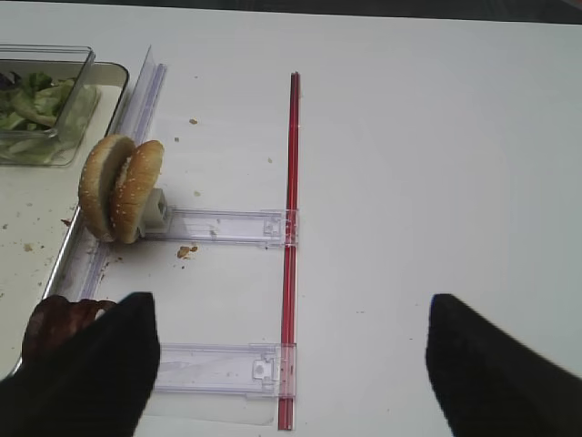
(1) How far forward of the tool tip is the red strip near x=291, y=247, along the tool axis?
Solution: Still 25.7 centimeters.
